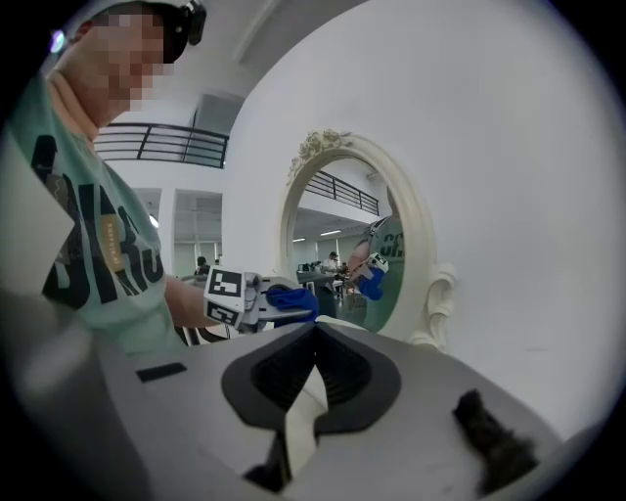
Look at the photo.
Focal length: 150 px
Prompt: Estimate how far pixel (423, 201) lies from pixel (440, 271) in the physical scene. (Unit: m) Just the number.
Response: 0.125

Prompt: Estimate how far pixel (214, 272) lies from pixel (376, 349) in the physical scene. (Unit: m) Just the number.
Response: 0.249

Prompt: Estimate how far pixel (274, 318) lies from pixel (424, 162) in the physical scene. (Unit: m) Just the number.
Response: 0.386

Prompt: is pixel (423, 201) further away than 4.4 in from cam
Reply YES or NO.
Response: YES

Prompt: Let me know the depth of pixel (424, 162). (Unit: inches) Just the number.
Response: 8.3

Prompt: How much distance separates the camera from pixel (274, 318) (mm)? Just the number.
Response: 233

